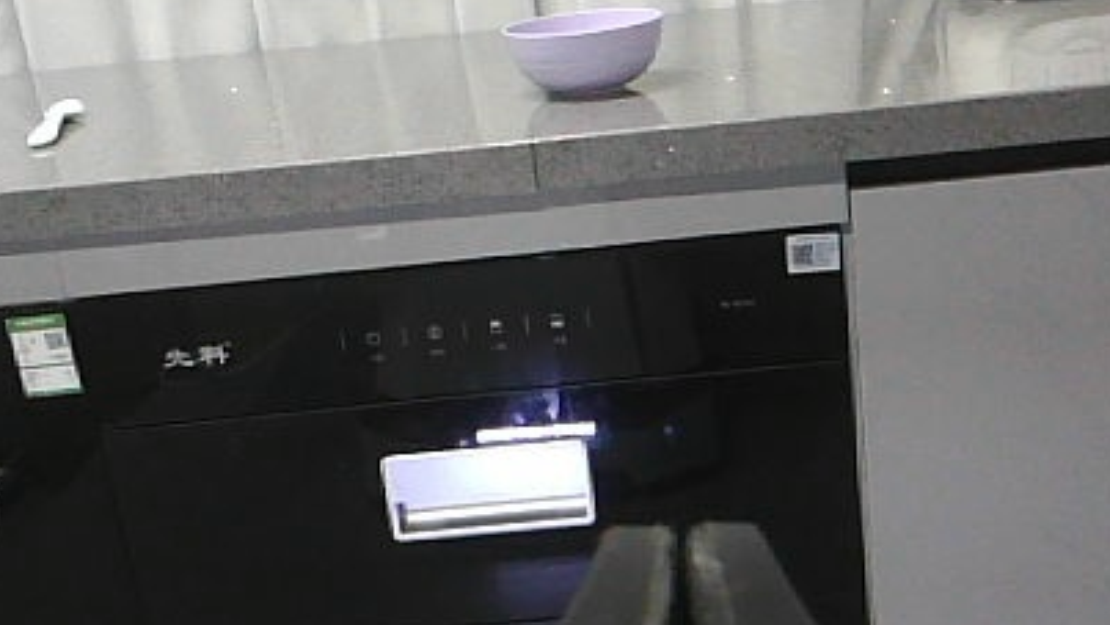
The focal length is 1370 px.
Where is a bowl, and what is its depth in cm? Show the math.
Location: (596, 50)
Edge pixels: (517, 60), (656, 43)
Apparent size = √((656 - 517)² + (60 - 43)²) = 140 px
Actual size ≈ 11.3 cm
Depth = focal length · actual size / apparent size = 1370 · 11.3 / 140 = 110.6 cm
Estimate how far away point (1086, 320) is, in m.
1.04
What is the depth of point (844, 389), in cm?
109.3
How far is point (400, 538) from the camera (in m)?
1.11
